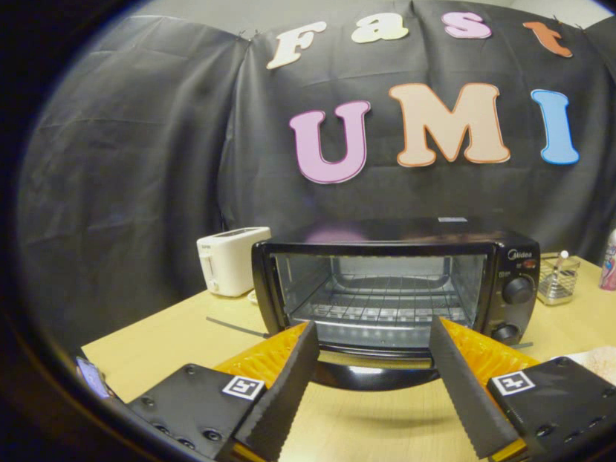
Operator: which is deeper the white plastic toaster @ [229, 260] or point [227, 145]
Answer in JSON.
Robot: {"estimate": "point [227, 145]"}
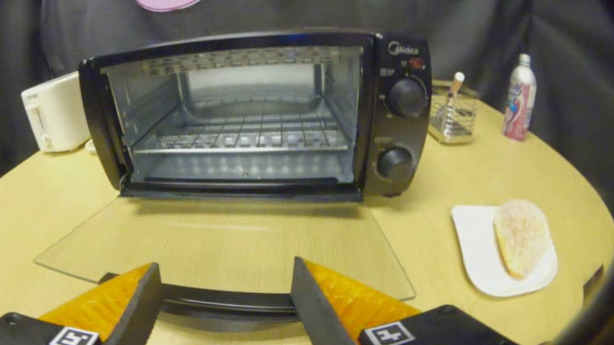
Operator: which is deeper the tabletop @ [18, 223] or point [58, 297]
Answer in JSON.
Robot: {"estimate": "tabletop @ [18, 223]"}
